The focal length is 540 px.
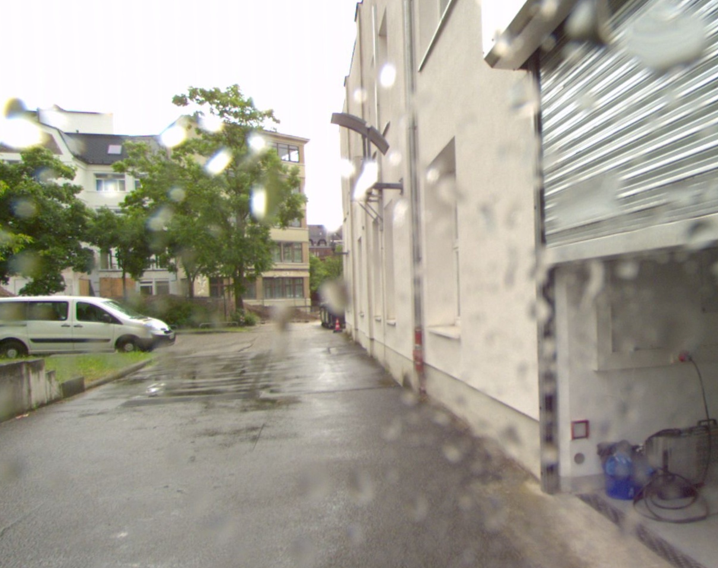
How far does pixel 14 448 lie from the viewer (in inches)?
289

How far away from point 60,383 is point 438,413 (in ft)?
26.8

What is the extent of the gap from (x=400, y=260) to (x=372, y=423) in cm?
291

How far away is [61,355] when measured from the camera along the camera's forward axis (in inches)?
686

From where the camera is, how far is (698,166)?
2.03 metres

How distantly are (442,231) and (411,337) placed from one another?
5.55ft

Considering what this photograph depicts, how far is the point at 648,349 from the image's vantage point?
375 cm

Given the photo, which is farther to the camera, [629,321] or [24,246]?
[24,246]

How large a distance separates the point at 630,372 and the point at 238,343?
19.5 metres

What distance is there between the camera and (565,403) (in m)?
3.69

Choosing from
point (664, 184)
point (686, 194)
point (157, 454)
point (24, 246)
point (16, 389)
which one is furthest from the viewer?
point (24, 246)

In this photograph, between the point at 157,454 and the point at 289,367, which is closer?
the point at 157,454

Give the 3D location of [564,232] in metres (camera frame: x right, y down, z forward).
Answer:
(1.32, -0.33, 3.27)

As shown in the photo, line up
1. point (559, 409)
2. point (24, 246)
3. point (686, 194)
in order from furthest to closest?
point (24, 246)
point (559, 409)
point (686, 194)

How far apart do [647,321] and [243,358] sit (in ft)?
44.8

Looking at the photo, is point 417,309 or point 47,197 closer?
point 417,309

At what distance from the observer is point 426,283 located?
775cm

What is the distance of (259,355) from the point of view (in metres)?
17.0

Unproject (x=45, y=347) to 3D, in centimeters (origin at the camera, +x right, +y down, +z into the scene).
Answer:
(-871, 190, 1745)

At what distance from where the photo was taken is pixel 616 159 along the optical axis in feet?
8.69

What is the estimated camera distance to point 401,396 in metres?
9.07

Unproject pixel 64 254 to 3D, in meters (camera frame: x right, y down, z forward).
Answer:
(-14.90, -1.36, 32.01)

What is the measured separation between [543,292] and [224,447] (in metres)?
4.51
